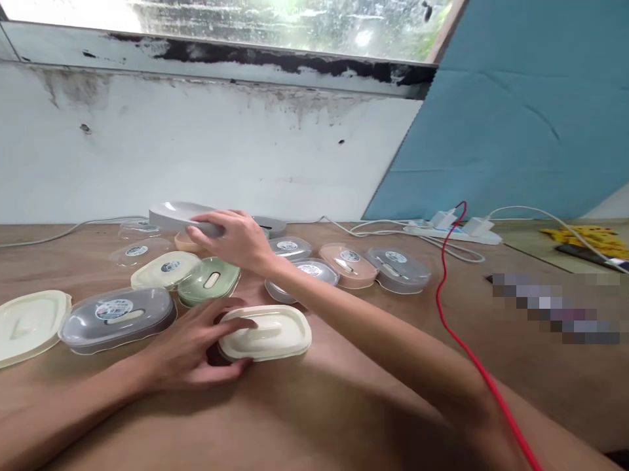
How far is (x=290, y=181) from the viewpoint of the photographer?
1.863 feet

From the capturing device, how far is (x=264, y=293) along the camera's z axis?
0.37 meters

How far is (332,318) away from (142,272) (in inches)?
13.68

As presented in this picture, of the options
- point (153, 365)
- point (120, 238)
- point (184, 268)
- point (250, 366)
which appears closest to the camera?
point (153, 365)

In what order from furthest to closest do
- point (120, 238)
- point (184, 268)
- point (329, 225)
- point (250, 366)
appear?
point (329, 225) > point (120, 238) > point (184, 268) > point (250, 366)

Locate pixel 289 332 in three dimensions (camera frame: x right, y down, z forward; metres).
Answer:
(-0.039, 0.190, 0.307)

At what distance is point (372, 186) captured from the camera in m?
0.67

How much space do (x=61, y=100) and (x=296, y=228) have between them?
0.62 meters

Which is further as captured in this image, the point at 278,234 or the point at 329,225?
the point at 329,225

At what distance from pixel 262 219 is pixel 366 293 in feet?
1.17

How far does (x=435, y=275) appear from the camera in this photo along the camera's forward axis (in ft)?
1.70

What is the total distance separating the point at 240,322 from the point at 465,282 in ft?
1.64

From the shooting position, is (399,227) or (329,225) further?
(399,227)

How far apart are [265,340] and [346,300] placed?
0.15 metres

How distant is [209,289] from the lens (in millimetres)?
334

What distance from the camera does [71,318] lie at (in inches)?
8.47

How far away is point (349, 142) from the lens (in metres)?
0.55

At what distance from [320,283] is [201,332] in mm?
164

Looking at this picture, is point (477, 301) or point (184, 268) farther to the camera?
point (477, 301)

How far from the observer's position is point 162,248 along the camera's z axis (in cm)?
41.6

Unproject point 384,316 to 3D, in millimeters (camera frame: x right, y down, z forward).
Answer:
(69, 112, 244)

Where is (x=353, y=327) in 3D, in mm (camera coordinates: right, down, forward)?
(38, 131, 240)

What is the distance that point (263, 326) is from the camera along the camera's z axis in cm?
30.3
